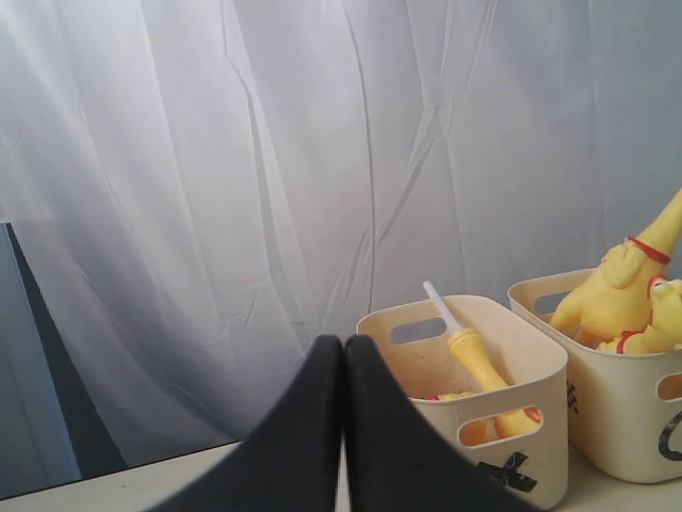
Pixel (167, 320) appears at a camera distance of 874 mm.
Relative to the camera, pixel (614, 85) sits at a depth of 843 mm.
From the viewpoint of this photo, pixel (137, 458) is 1021 mm away.
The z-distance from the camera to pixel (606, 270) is 635 mm.
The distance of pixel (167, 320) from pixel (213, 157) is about 287 mm.
